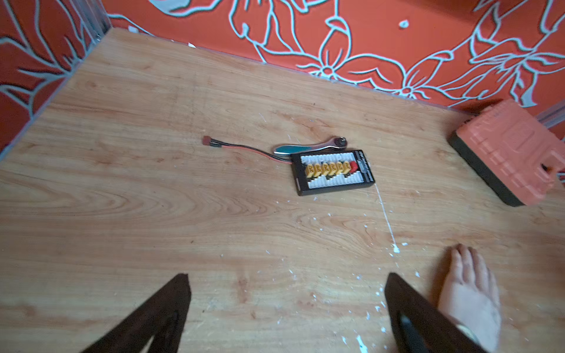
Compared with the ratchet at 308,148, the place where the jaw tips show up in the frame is lower.
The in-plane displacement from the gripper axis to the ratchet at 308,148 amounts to 42 mm to the right and 41 mm down.
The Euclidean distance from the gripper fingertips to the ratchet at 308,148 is 285 mm.
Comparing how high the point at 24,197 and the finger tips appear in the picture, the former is higher.
